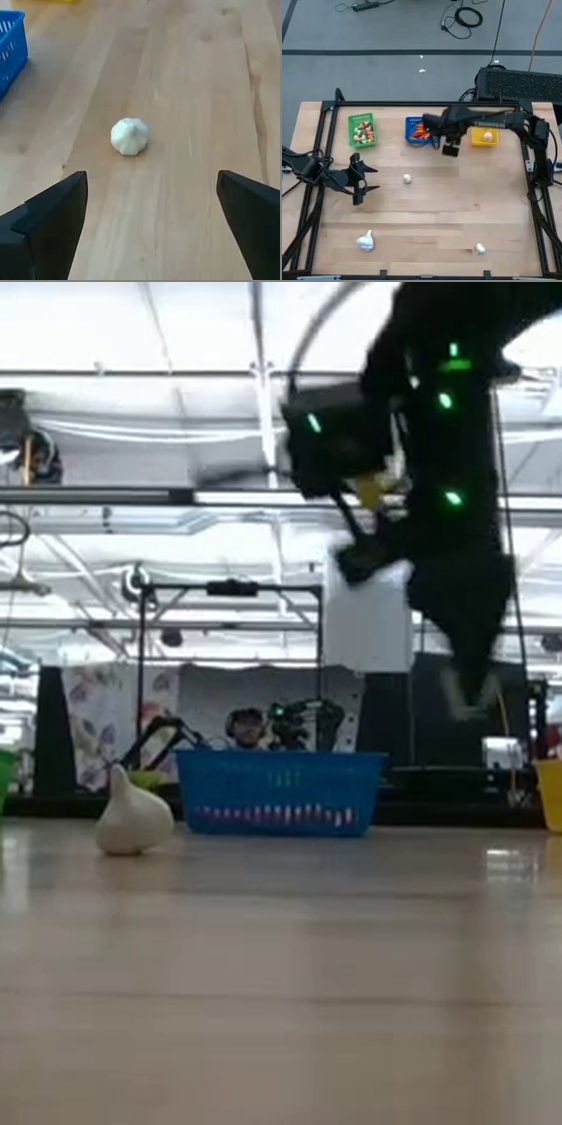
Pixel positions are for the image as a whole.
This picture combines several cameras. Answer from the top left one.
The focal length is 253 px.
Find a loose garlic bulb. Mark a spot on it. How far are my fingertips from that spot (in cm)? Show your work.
Where the fingertips would meet: at (152, 186), depth ≈ 11.0 cm
Loose garlic bulb: at (128, 135), depth ≈ 24.0 cm
Forward = object depth − fingertip depth = 24.0 − 11.0 = 13.0 cm
Right of the fingertips ≈ -1.0 cm
Down from the fingertips ≈ -2.6 cm
Total distance = √(forward² + right² + down²) = √(13.0² + (-1.0)² + (-2.6)²) = 13.3 cm
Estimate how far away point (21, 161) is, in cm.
25.4
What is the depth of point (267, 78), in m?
0.311
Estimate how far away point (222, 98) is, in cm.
29.4
